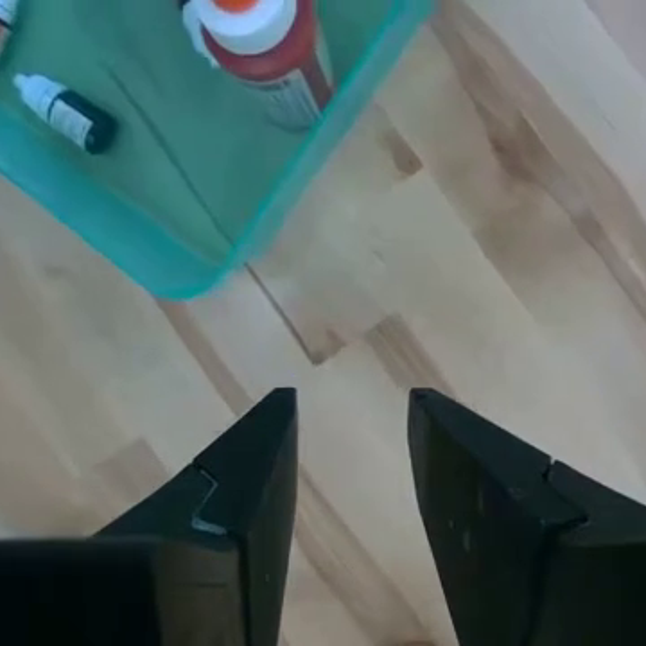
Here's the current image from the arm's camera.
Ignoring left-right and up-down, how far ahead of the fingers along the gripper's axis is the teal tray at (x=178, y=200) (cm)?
16.9
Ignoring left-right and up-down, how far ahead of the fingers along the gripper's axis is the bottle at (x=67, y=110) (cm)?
16.8
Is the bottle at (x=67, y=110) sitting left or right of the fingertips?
left
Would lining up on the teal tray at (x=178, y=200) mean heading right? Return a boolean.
false
